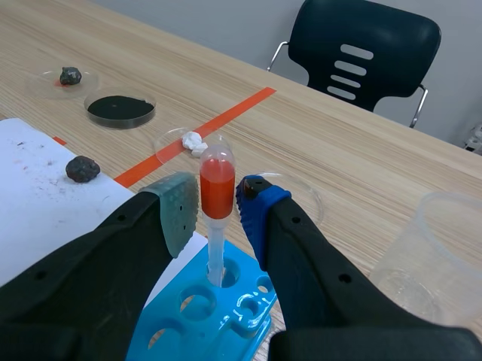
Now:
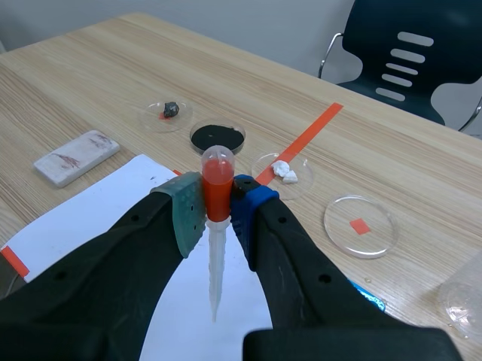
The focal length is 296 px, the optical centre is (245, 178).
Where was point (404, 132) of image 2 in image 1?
[339, 118]
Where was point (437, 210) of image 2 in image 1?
[370, 192]
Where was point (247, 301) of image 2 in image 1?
hidden
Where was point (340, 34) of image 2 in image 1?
[286, 43]
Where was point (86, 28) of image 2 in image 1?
out of view
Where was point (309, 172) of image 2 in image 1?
[226, 148]
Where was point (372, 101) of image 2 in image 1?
[307, 89]
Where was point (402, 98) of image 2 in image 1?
hidden
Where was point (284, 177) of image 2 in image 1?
[193, 150]
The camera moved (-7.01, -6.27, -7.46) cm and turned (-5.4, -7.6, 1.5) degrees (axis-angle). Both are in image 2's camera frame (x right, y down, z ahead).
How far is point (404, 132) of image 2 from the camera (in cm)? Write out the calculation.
In image 1: (339, 118)
Lens distortion: small
Corrected for the turn = (339, 118) rotated by (5.4, 7.6, -1.5) degrees = (385, 81)
Disparity in y = 81 - 132 = -51 px
Pixels from centre = 81 - 178 = -97 px
Depth = (focal length * move down - pixels from centre * move ahead) / disparity = (296 * (-6.27) - (-97) * (-7.46)) / (-51) = (-1855.92 - 723.62) / (-51) = -2579.54 / (-51) = 50.6 cm
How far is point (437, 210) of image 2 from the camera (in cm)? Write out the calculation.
In image 1: (370, 192)
Lens distortion: small
Corrected for the turn = (370, 192) rotated by (5.4, 7.6, -1.5) degrees = (419, 160)
Disparity in y = 160 - 210 = -50 px
Pixels from centre = 160 - 178 = -18 px
Depth = (focal length * move down - pixels from centre * move ahead) / disparity = (296 * (-6.27) - (-18) * (-7.46)) / (-50) = (-1855.92 - 134.28) / (-50) = -1990.2 / (-50) = 39.8 cm
